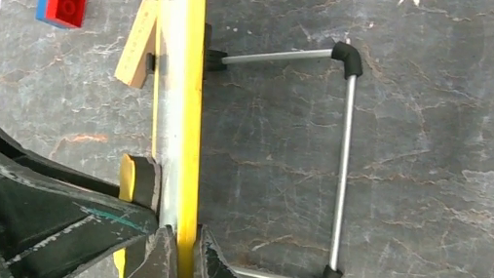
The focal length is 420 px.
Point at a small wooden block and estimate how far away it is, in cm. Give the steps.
Pixel: (140, 45)
Edge pixels: (127, 84), (155, 0)
Span in pixels = √((155 − 127)² + (84 − 0)²) = 89 px
Physical span ≈ 7.4 cm
Distance = focal length × physical span / span in pixels = 420 × 7.4 / 89 = 34.9 cm
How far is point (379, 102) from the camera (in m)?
0.252
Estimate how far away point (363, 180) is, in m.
0.256
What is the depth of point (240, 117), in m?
0.313
